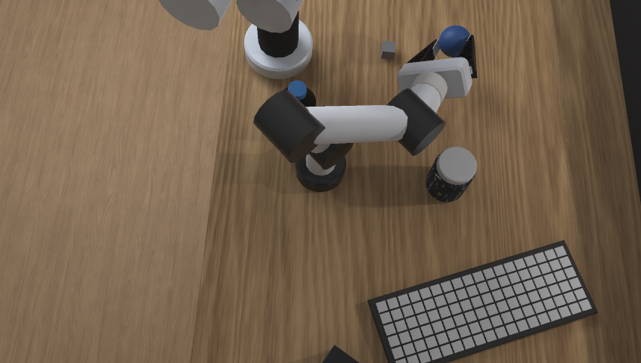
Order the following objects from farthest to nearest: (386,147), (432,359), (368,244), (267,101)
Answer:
(386,147), (368,244), (432,359), (267,101)

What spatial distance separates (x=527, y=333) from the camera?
1.001 meters

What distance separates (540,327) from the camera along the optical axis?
39.60 inches

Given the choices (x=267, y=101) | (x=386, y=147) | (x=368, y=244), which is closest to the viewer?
(x=267, y=101)

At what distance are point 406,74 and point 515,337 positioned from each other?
0.459 meters

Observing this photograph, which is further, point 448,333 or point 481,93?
point 481,93

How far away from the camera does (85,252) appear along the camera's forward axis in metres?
1.759

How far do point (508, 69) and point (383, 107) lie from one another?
0.434 meters

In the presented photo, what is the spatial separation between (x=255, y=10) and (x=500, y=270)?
59.0 centimetres

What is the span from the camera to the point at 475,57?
1.034m

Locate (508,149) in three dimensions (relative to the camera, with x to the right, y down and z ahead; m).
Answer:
(0.346, -0.059, 1.139)

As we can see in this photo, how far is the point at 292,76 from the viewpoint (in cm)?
117.2

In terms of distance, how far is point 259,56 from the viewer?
3.774 feet

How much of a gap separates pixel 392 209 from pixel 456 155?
0.149 meters

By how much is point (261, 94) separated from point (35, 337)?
1015mm

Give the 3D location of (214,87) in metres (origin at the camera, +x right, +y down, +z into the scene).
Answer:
(-0.339, -0.300, 1.974)

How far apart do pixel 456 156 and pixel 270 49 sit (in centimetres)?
38.7

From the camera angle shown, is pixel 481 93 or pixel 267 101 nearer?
pixel 267 101

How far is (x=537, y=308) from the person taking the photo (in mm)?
1014

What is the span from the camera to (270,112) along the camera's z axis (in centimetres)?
82.2

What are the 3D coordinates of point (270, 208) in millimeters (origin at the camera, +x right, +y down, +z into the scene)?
(-87, 47, 1078)

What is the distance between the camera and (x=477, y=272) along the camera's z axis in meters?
1.033

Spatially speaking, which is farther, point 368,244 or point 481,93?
point 481,93
